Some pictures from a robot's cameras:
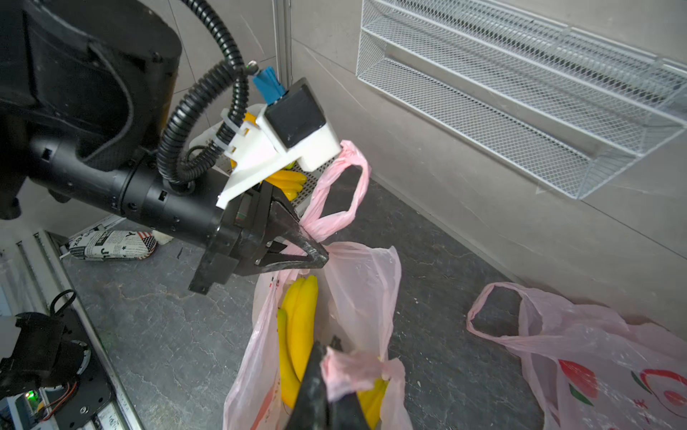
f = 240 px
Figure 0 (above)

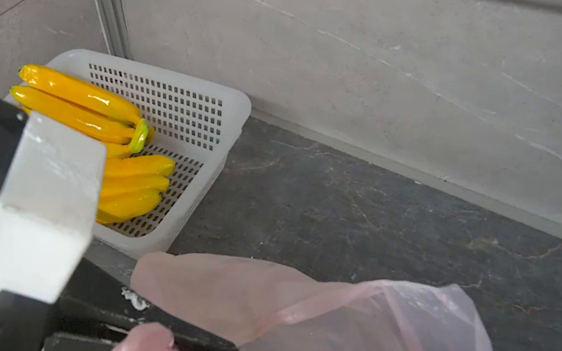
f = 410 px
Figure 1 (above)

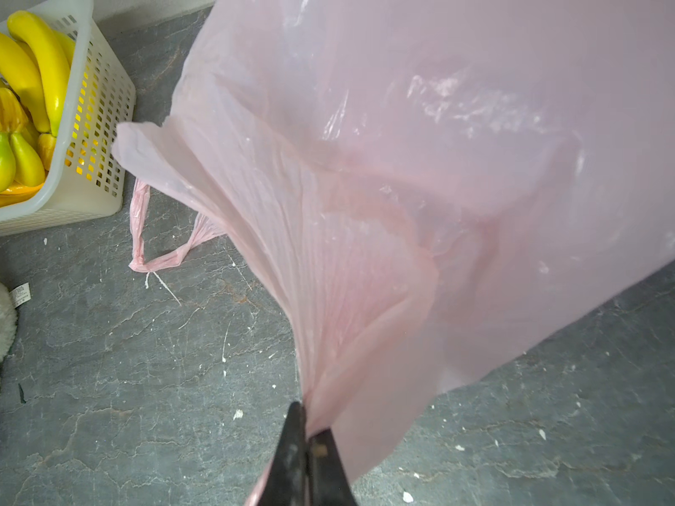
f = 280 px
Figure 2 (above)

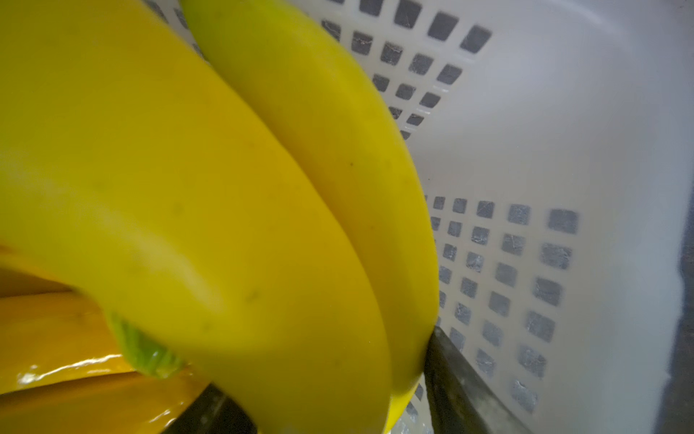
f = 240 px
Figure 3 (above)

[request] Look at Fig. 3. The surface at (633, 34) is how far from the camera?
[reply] Close to 2.2 inches.
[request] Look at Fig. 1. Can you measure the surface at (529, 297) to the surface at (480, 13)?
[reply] The distance is about 11.2 inches.
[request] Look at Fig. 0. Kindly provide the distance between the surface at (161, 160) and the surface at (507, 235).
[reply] 27.0 inches
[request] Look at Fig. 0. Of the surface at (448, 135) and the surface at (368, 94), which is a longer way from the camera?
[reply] The surface at (368, 94) is further away.
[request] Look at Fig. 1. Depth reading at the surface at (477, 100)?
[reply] About 21.8 inches from the camera.
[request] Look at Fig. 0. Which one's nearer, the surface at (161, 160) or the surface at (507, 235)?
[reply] The surface at (161, 160) sits closer.
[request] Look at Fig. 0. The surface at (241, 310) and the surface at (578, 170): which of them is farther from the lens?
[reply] The surface at (241, 310).
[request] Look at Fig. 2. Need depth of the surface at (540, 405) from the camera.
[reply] The camera is 9.1 inches from the surface at (540, 405).
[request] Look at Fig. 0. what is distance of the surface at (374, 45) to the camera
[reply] The depth is 19.3 inches.
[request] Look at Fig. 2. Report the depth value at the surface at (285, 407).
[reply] Its depth is about 10.4 inches.
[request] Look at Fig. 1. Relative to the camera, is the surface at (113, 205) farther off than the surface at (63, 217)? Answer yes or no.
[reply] Yes
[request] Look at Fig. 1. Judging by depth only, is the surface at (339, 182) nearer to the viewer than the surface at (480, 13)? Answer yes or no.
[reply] No
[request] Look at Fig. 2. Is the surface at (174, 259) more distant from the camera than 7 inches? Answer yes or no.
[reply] Yes
